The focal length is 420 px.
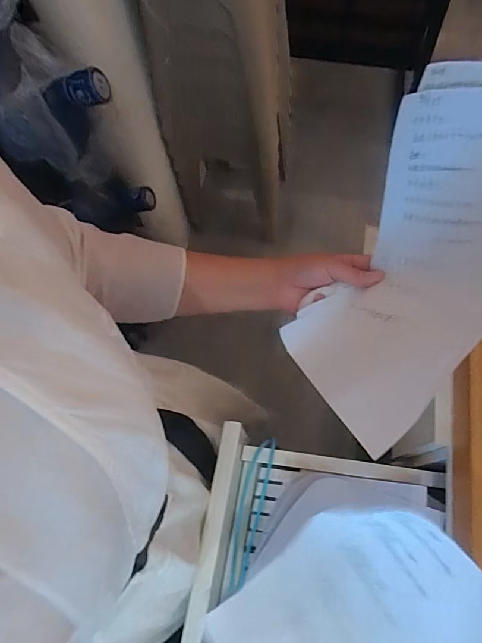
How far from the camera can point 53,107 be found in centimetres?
81.9

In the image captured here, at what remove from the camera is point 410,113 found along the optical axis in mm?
340

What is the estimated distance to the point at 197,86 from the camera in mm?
1080

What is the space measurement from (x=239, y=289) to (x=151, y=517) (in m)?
0.232

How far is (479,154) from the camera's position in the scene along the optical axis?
0.337 meters

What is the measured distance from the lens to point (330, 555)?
0.331 meters

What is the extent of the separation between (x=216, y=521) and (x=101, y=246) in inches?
12.00

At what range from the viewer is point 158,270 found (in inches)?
16.75

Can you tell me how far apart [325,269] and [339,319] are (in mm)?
59

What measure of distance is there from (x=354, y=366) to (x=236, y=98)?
99.9 centimetres

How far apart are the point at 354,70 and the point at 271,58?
1.931 ft

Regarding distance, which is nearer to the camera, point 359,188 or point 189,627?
point 189,627

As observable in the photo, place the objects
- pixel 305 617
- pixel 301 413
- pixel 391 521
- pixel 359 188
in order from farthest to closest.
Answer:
pixel 359 188 > pixel 301 413 > pixel 305 617 > pixel 391 521

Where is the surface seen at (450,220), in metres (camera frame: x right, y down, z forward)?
(0.188, -0.089, 0.350)

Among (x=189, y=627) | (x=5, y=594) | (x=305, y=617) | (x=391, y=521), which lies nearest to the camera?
(x=5, y=594)

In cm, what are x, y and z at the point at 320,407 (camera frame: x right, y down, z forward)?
(26.9, 27.7, 129.4)

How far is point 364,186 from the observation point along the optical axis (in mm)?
1738

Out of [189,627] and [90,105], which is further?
[90,105]

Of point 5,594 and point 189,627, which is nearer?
point 5,594

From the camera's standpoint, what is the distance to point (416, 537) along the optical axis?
27.5 centimetres

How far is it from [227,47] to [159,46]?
0.167 meters

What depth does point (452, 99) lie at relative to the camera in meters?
0.332

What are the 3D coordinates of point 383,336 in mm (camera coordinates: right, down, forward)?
(122, 13, 332)
